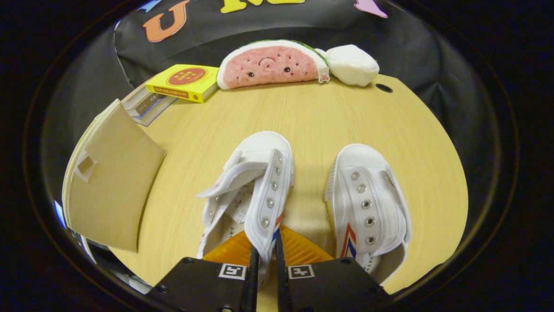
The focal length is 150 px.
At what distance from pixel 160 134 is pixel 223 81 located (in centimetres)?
23.5

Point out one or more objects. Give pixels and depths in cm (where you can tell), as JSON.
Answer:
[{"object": "white plush", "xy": [350, 64], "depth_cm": 27.4}, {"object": "cardboard storage box", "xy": [110, 183]}, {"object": "yellow box", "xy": [185, 81], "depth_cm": 35.2}, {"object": "wooden table", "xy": [325, 121], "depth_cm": 26.4}, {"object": "watermelon-slice plush", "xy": [270, 65], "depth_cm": 31.0}]

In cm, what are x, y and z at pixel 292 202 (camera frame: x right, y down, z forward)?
(1.9, 6.7, 18.2)

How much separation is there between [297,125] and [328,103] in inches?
4.23

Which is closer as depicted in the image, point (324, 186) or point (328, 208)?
point (328, 208)

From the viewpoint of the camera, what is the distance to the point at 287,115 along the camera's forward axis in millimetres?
283

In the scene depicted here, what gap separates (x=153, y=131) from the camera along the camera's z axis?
32.7 cm

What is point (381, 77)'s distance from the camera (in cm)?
39.7

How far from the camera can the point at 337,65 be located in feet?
0.982

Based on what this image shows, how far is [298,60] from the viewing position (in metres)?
0.300

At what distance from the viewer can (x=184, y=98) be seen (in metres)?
0.353

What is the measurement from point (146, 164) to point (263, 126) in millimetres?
244

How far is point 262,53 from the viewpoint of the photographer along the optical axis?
0.956 feet

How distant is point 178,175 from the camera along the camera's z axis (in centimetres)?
22.6

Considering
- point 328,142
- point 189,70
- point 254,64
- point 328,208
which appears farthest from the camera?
point 189,70

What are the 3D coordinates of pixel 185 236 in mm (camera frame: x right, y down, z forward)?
(-130, 132, 159)

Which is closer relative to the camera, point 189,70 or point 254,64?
point 254,64

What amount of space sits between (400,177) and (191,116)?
18.24 inches
